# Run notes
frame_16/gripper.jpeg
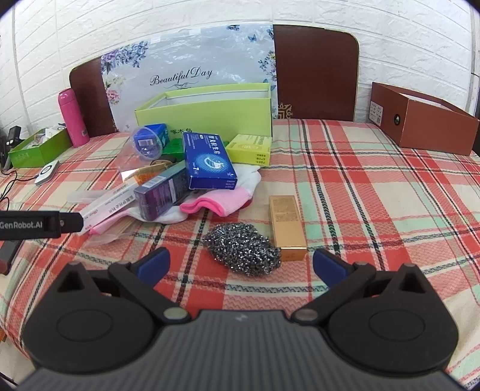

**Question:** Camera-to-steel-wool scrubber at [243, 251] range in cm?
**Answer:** about 19.5 cm

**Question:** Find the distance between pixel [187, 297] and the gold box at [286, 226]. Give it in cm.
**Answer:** about 12.4 cm

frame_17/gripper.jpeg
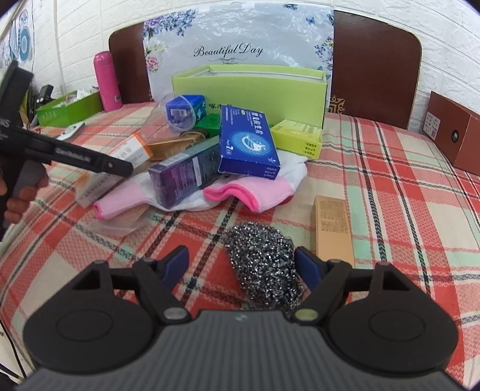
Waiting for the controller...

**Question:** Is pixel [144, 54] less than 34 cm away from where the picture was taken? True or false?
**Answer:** false

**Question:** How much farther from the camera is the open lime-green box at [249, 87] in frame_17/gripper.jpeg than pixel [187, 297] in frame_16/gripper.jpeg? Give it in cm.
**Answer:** 14.6 cm

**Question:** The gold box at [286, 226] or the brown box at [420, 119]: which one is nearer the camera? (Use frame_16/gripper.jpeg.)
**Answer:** the gold box

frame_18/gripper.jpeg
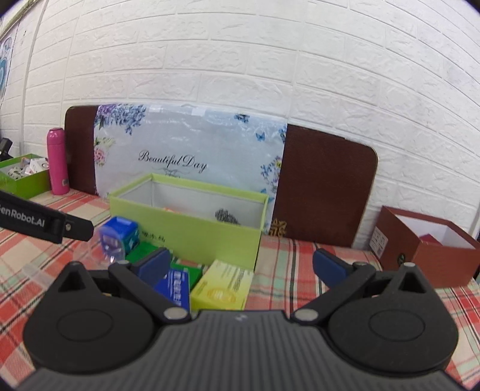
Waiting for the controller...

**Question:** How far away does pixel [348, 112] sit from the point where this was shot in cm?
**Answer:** about 42.0 cm

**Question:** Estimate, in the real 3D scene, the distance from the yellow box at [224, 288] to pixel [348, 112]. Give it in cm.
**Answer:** about 42.2 cm

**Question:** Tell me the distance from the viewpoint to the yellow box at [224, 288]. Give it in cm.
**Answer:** about 27.3 cm

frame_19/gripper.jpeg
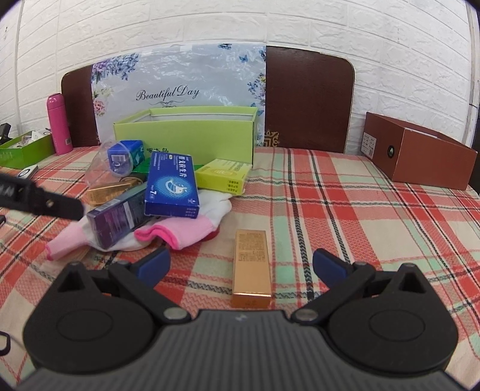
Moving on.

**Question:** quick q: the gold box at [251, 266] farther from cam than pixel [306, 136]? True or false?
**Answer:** false

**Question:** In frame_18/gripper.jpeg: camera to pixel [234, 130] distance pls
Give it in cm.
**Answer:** about 44.7 cm

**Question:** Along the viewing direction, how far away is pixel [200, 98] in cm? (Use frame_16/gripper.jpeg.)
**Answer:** about 53.0 cm

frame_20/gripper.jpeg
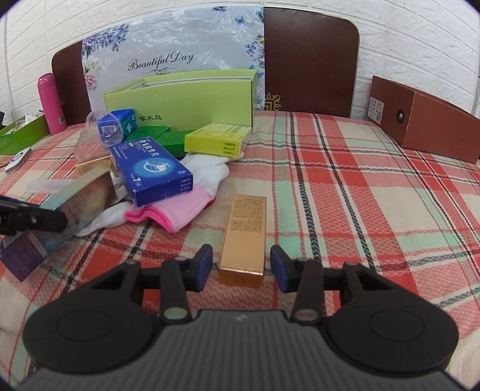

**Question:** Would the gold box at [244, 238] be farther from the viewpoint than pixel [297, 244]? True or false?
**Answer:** false

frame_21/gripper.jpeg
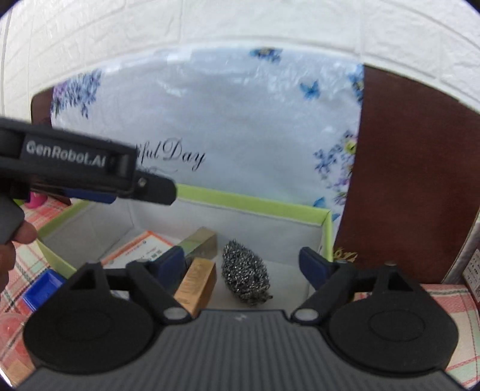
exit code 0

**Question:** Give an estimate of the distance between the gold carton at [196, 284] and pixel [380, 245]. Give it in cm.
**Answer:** about 21.5 cm

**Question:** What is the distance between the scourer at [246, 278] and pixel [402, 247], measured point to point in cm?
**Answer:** about 19.5 cm

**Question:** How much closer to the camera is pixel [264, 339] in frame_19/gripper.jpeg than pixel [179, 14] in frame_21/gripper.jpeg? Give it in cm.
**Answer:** 15.1 cm

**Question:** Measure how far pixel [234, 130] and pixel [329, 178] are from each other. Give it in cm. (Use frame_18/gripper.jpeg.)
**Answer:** about 22.4 cm

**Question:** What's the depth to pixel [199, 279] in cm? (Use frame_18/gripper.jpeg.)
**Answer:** about 31.4 cm

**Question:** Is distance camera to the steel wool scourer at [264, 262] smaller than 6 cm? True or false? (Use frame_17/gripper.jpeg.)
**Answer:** false

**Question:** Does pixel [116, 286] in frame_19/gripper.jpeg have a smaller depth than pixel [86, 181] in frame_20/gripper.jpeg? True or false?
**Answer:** true

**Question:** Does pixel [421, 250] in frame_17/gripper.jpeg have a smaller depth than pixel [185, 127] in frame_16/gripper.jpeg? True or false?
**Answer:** true

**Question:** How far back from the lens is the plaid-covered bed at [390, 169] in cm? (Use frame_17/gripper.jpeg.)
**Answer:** about 28.3 cm

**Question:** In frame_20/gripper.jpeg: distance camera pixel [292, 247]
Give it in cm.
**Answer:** about 18.5 cm

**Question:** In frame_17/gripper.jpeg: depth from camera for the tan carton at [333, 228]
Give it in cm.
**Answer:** about 17.5 cm

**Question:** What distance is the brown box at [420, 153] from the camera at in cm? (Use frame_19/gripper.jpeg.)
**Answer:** about 33.3 cm

